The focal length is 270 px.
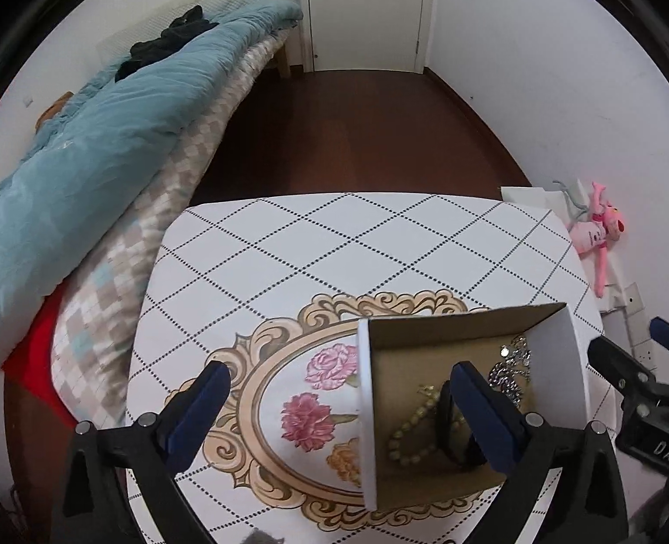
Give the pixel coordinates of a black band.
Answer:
[446,424]

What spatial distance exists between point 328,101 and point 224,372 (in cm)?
158.9

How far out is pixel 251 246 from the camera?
10.78 inches

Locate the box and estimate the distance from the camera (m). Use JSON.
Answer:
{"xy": [555, 363], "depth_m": 0.162}

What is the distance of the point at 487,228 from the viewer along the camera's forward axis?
280 mm

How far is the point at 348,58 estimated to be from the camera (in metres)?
1.54

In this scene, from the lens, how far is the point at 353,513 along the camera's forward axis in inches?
5.79

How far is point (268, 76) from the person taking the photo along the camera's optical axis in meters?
1.60

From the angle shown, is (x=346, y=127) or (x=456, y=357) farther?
(x=346, y=127)

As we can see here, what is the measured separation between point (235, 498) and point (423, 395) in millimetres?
184

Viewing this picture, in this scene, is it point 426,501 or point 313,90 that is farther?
point 313,90

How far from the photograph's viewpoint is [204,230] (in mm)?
288

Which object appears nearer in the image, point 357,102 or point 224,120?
point 224,120

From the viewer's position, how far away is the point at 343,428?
18.6 cm

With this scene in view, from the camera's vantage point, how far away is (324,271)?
0.840 feet

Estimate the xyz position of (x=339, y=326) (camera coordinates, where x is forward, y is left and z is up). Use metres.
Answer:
(0.229, -0.005, -0.047)

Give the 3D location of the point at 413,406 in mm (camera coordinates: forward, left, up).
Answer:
(190, -63, -108)

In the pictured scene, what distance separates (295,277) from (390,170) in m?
0.88

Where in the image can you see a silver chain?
[511, 372]

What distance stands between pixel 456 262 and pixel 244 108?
160.9 cm
